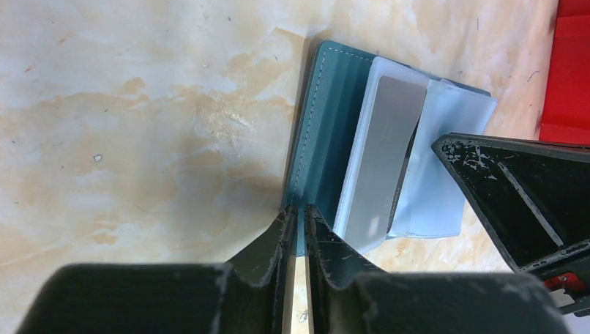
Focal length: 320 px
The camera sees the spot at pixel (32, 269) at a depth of 10.2 cm.
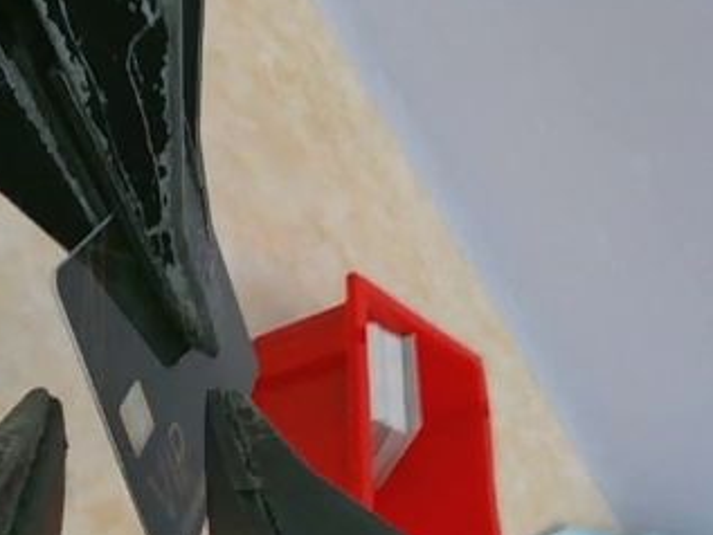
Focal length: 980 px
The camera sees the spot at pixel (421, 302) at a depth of 70.5 cm.
